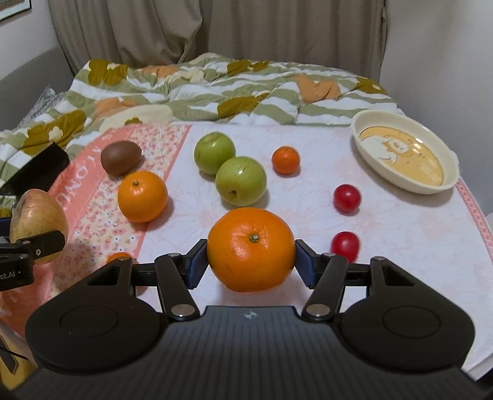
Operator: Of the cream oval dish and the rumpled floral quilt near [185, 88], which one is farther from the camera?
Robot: The farther one is the rumpled floral quilt.
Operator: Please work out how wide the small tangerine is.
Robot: Close to 3.5 cm.
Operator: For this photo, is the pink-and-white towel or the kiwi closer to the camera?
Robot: The pink-and-white towel is nearer the lens.
